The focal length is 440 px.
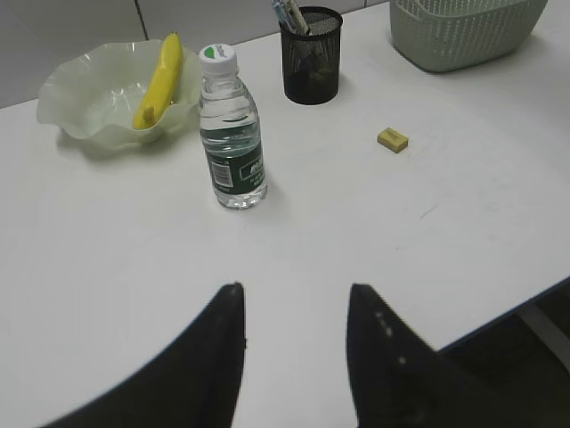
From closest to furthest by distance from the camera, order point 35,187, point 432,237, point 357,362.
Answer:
point 357,362, point 432,237, point 35,187

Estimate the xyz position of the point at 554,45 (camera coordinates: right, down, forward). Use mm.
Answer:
(413, -233, 677)

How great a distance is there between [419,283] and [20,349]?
1.156ft

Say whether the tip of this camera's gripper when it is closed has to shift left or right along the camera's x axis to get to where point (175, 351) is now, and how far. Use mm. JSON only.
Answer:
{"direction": "left", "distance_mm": 23}

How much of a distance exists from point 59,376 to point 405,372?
1.200ft

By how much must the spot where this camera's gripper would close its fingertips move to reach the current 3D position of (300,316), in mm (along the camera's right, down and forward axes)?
(11, 69, 265)

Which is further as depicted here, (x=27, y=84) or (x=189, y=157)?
(x=27, y=84)

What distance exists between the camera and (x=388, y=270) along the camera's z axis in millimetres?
413

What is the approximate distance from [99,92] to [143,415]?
633 millimetres

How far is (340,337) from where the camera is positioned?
370mm

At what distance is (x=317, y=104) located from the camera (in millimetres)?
601

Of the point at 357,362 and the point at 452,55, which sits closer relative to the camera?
the point at 357,362

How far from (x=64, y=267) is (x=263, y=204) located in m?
0.206

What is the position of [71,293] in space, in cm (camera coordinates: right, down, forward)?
(-19.9, 9.0, 41.1)

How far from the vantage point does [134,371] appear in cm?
35.8

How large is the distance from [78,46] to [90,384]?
474 mm

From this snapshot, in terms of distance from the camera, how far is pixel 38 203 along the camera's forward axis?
1.620 ft

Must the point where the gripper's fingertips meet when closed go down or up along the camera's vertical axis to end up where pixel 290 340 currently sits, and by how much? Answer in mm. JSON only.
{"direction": "down", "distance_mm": 85}

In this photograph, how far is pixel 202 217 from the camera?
18.47 inches

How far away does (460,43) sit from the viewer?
594 millimetres

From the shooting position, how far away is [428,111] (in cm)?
57.7

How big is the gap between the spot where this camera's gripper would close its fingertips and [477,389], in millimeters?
56

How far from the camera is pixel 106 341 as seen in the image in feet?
1.235

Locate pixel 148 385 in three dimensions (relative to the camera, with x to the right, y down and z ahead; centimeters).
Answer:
(-2.2, 3.1, 7.2)

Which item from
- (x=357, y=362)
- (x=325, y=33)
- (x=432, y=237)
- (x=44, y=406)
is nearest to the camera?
(x=357, y=362)

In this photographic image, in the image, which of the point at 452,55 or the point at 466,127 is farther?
the point at 452,55

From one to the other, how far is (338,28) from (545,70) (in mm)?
316
